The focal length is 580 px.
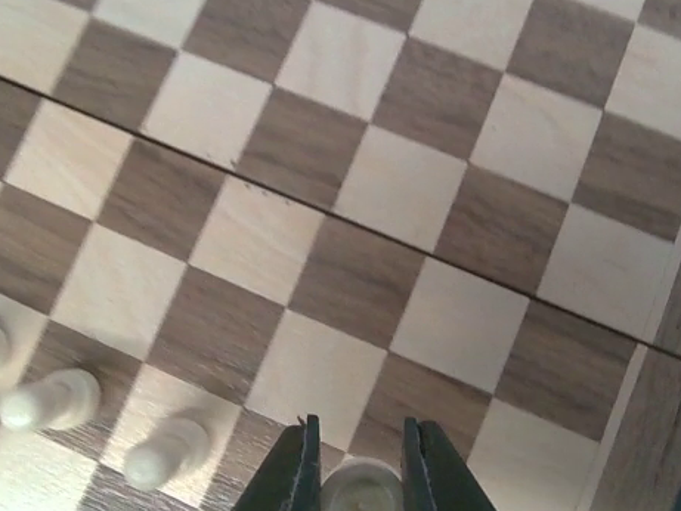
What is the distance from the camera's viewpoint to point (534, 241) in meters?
0.161

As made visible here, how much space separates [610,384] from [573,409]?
0.040ft

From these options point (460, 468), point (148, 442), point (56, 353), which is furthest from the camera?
point (56, 353)

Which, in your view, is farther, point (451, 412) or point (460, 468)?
point (451, 412)

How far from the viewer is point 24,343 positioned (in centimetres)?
16.2

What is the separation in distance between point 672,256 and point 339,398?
100mm

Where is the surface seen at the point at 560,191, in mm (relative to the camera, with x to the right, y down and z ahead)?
(62, -18, 162)

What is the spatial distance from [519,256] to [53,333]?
5.20 inches

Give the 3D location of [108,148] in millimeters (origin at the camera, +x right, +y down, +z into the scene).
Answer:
(-68, -31, 169)

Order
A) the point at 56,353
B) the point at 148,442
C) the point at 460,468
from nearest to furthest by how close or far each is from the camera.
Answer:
the point at 460,468, the point at 148,442, the point at 56,353

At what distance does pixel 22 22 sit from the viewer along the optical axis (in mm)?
175

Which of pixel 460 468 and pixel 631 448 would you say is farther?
pixel 631 448

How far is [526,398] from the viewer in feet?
0.509

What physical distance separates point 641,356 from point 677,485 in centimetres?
3.4

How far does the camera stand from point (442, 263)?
6.32 inches

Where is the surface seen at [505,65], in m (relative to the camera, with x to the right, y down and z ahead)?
(0.048, -0.055, 0.168)

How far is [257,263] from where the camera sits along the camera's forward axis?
16.3 cm

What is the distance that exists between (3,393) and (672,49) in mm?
216

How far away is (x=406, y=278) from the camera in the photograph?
0.527 feet

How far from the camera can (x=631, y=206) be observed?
0.529 ft

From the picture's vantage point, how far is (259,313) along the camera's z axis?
16.1 centimetres

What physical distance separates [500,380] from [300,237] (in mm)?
67
